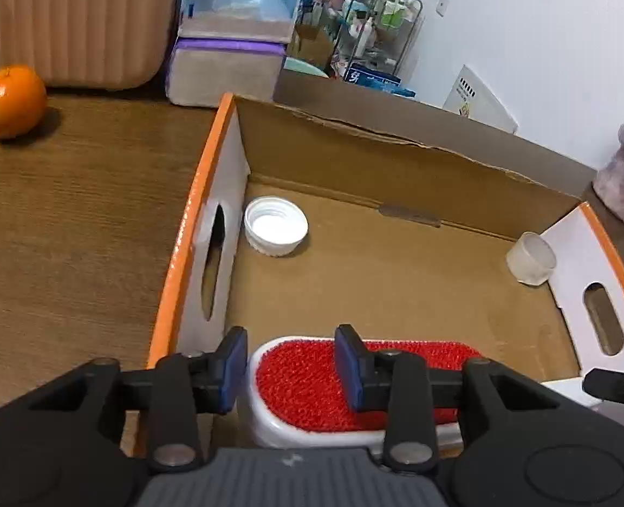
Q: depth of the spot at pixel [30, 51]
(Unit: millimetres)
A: 263
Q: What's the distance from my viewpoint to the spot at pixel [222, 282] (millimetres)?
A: 218
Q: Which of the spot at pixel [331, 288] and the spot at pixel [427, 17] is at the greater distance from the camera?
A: spot at pixel [427, 17]
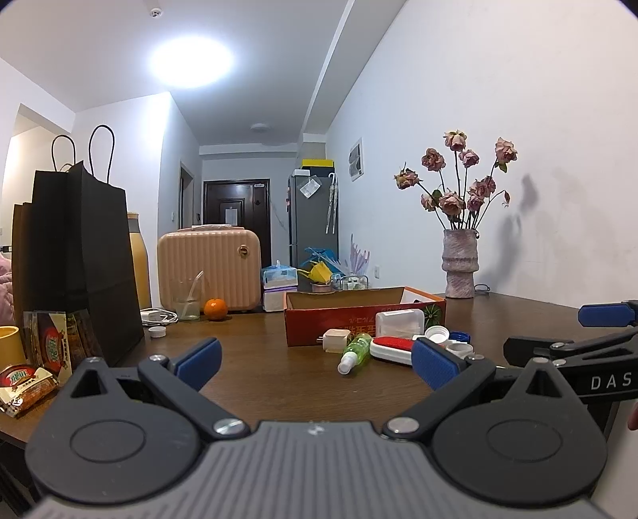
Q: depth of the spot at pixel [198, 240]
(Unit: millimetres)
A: 794
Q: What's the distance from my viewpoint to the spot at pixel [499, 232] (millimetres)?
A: 1014
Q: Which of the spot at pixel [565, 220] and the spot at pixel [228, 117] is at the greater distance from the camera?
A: spot at pixel [228, 117]
